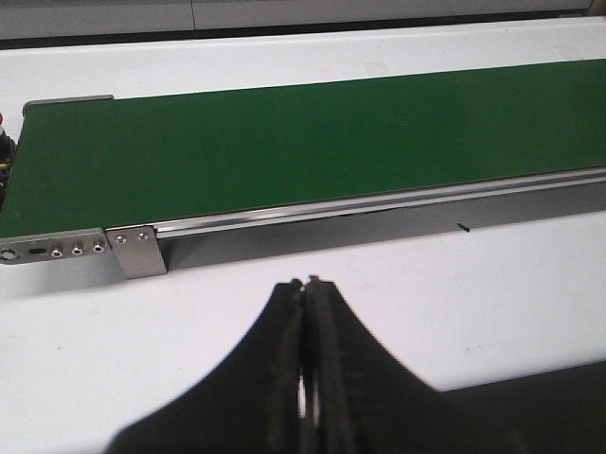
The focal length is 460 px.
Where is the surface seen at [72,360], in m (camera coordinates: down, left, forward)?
(0.117, 0.174, 0.352)

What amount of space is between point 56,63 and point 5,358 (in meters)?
0.372

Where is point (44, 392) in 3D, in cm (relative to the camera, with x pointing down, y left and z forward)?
(13.5, 18.7, 33.7)

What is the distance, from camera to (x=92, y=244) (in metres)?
0.347

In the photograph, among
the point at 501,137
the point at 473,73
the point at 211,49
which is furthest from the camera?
the point at 211,49

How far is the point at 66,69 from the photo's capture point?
56.6 cm

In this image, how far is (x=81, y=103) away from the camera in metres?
0.428

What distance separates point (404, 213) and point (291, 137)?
13.7cm

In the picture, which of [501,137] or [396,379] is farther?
[501,137]

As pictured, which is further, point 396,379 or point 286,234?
point 286,234

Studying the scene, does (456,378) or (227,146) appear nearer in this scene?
(456,378)

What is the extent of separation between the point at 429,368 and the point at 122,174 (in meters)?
0.288

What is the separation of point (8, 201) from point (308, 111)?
0.258 metres

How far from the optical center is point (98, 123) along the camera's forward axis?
1.356ft

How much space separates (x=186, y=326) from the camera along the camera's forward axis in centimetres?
37.3

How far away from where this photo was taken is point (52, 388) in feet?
1.114

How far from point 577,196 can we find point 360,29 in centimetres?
36.0

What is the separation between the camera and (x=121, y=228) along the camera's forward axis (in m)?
0.347

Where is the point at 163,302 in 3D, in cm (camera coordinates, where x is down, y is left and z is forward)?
(8.0, 11.6, 38.5)

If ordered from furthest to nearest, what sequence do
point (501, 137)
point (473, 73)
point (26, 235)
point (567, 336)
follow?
point (473, 73), point (501, 137), point (567, 336), point (26, 235)

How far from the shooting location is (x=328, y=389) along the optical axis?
7.6cm

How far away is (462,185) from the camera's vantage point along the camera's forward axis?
0.390 metres

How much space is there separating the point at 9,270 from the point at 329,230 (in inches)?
10.96
